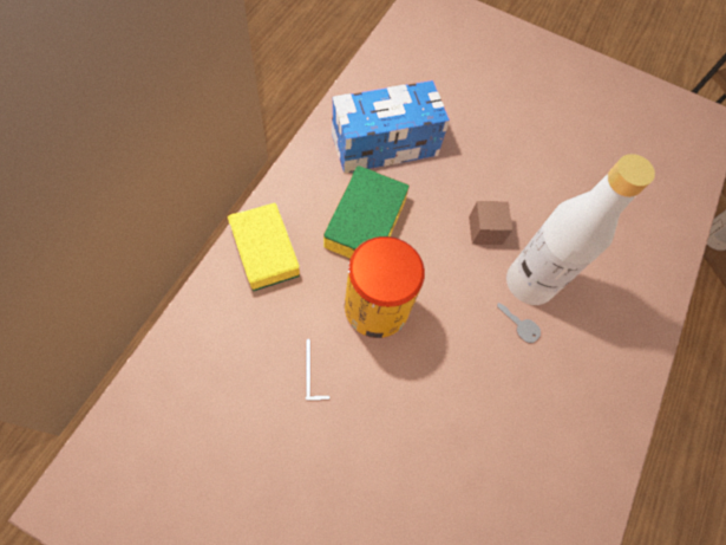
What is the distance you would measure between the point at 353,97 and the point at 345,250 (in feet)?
0.607

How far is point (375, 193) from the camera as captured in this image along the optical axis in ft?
2.063

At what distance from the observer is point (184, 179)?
3.945 ft

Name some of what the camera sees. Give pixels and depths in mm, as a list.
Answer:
- block [490,222]: 617 mm
- key [522,326]: 605 mm
- can [383,285]: 498 mm
- bottle [576,233]: 484 mm

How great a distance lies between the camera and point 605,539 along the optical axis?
1.724 ft

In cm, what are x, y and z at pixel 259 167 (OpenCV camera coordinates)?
(-30.3, -30.8, 154.8)

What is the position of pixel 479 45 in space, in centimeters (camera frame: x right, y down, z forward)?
(17.3, -33.5, 78.2)

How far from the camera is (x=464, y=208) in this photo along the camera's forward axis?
26.26 inches

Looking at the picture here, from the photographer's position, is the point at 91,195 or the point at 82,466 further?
the point at 91,195

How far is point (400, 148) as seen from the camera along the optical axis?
657mm

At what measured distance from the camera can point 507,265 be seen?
0.639 meters

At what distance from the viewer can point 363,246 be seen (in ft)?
1.682

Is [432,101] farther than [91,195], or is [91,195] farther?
[91,195]

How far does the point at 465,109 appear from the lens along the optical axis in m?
0.731

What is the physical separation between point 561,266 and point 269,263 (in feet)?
1.005

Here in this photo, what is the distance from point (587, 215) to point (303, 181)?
0.342 m

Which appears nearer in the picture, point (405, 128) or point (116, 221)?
point (405, 128)

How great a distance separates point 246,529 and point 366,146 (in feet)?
1.415
